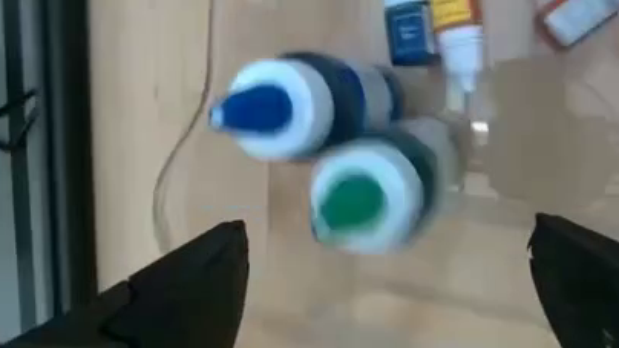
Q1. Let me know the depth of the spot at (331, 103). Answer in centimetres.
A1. About 14.3 cm from the camera.

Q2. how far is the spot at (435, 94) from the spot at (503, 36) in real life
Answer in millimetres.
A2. Somewhere around 36 mm.

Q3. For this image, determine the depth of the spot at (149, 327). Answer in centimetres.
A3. The camera is 6.6 cm from the spot at (149, 327).

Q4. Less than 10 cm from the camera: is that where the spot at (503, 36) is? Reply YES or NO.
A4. NO.

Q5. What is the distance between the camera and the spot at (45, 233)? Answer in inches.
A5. Roughly 11.5 in.

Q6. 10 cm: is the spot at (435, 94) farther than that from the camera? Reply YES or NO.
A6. YES.

